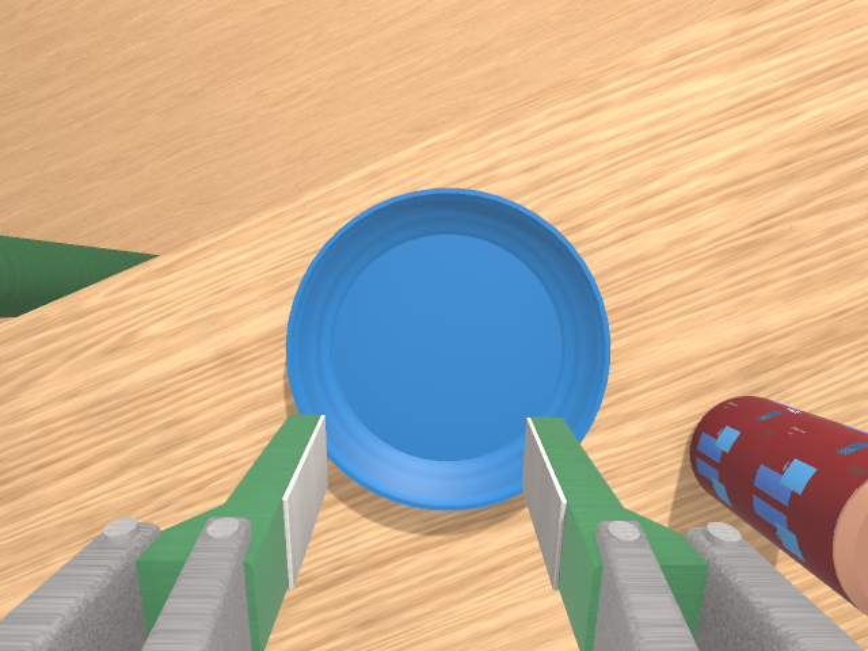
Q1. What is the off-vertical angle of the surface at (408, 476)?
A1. approx. 56 degrees

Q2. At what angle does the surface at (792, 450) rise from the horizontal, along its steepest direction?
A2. approx. 90 degrees

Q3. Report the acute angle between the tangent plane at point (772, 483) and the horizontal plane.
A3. approx. 90 degrees

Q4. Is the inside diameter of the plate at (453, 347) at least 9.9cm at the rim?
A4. yes

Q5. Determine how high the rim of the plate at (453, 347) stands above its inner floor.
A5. approx. 1.5cm

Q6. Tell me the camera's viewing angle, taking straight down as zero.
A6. approx. 4 degrees

